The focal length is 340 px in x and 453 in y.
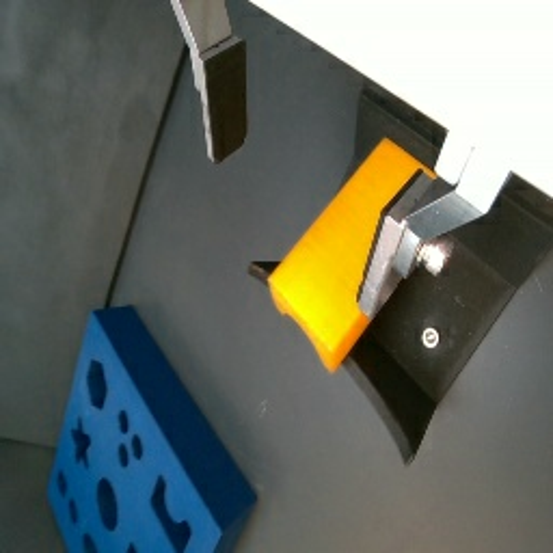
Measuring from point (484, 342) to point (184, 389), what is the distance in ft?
0.902

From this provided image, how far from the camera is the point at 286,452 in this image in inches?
11.43

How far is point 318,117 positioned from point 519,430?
20.7 cm

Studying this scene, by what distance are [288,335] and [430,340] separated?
0.113 m

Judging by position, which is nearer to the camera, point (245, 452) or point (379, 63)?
point (379, 63)

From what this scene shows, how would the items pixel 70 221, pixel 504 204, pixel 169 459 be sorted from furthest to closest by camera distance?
pixel 70 221
pixel 169 459
pixel 504 204

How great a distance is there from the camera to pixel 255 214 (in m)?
0.302

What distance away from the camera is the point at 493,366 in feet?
0.669

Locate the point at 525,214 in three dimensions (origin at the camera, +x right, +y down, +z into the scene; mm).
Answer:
(125, -23, 164)

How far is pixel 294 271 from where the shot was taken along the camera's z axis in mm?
183

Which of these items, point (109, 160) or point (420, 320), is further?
point (109, 160)

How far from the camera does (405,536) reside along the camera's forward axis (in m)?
0.236

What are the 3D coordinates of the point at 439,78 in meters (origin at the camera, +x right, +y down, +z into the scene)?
(0.034, -0.030, 0.067)

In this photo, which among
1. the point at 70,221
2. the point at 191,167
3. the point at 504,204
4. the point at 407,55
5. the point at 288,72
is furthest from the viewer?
the point at 70,221

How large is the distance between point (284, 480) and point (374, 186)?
0.203m

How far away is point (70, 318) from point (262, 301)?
285 mm

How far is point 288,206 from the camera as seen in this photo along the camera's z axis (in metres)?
0.283

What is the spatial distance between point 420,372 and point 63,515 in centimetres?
44.5

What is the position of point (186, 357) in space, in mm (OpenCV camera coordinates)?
(-88, 63, 358)

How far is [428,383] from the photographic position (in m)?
0.218

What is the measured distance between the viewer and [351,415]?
0.842ft

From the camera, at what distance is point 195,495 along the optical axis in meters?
0.283

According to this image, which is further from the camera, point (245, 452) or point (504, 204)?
point (245, 452)
